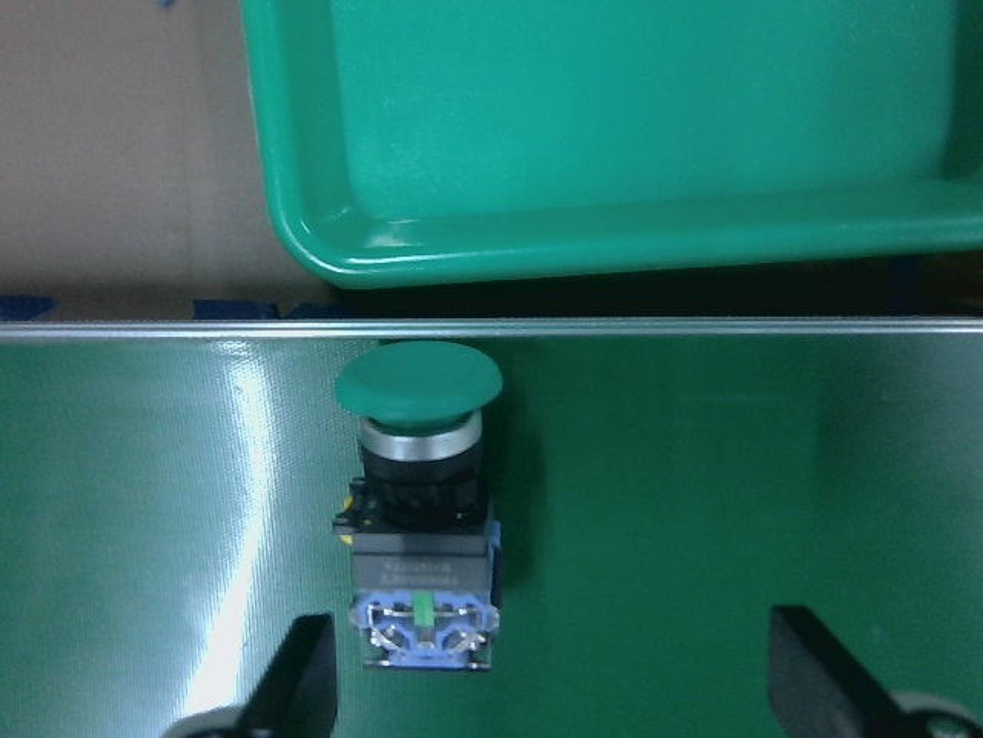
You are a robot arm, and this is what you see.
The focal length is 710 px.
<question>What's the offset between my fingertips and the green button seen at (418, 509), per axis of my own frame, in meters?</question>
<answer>0.030 to the left; 0.024 up; 0.010 forward</answer>
